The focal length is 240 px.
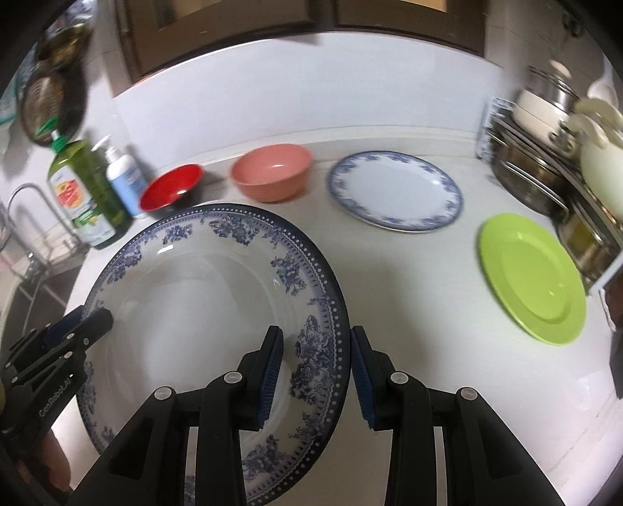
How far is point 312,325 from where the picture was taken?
12.0 centimetres

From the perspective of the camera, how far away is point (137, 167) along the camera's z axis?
0.322 m

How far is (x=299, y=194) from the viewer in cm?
36.0

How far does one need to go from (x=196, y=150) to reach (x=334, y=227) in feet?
0.989

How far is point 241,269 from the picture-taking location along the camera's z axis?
152mm

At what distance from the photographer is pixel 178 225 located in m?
0.171

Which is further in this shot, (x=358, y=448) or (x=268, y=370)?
(x=358, y=448)

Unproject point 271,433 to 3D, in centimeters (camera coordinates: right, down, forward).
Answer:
(-2.0, 7.9, 9.4)

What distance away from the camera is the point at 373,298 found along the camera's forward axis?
24.4 cm

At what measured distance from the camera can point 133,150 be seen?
32.3 centimetres

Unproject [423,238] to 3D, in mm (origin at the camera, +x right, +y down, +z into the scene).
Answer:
(141, -38, 287)

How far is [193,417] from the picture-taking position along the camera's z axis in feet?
0.204

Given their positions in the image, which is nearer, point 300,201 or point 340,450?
point 340,450

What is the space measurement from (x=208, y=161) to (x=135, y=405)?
16.13 inches

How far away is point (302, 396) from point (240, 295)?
7.3 centimetres

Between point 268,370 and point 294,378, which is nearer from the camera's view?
point 268,370

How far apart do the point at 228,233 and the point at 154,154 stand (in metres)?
0.361

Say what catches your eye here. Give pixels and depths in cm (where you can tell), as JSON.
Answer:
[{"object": "smaller blue-rimmed plate", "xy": [397, 191], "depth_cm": 35.0}, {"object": "large blue-patterned plate", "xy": [202, 304], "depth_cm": 15.0}, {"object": "red bowl", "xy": [171, 187], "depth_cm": 35.2}, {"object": "smooth lime-green plate", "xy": [533, 276]}, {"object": "table", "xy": [409, 280], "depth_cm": 25.2}, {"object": "matte pink bowl", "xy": [272, 171], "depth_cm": 37.7}]
